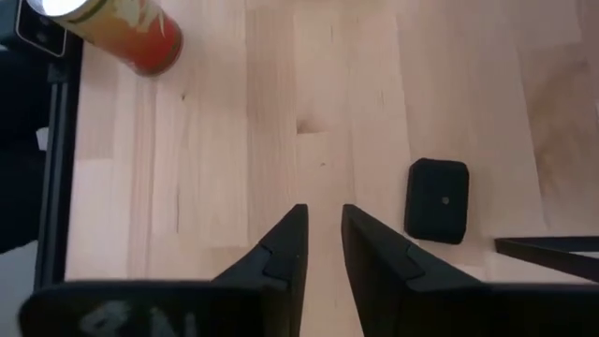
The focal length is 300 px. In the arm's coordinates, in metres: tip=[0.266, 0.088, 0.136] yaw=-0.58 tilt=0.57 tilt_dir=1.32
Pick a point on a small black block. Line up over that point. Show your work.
Small black block: at (435, 218)
Where the gripper would land: (346, 220)
Offset right in the image: about 0.066 m
Offset up in the image: about 0.001 m
Image right, in the arm's axes = (cos(yaw), sin(yaw)) = (cos(-0.58), sin(-0.58)) = (0.836, -0.548)
Image up, in the arm's axes = (-sin(yaw), cos(yaw)) = (0.548, 0.836)
Move = offset right * image right + offset up * image up = 0.066 * (0.836, -0.548) + 0.001 * (0.548, 0.836) = (0.056, -0.035) m
Goal = tip + move = (0.266, 0.088) + (0.056, -0.035) = (0.322, 0.053) m
Length of the move = sqrt(0.056^2 + (-0.035)^2) = 0.066 m
Lined up before moving (within 0.02 m)? 0.066 >= 0.02, so no
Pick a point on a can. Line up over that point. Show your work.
Can: at (127, 26)
Where the gripper would land: (346, 220)
Offset right in the image: about -0.170 m
Offset up in the image: about 0.155 m
Image right, in the arm's axes = (cos(yaw), sin(yaw)) = (cos(-0.58), sin(-0.58)) = (0.836, -0.548)
Image up, in the arm's axes = (-sin(yaw), cos(yaw)) = (0.548, 0.836)
Move = offset right * image right + offset up * image up = -0.170 * (0.836, -0.548) + 0.155 * (0.548, 0.836) = (-0.057, 0.223) m
Goal = tip + move = (0.266, 0.088) + (-0.057, 0.223) = (0.209, 0.311) m
Length of the move = sqrt((-0.057)^2 + 0.223^2) = 0.230 m
Lined up before moving (within 0.02 m)? 0.230 >= 0.02, so no
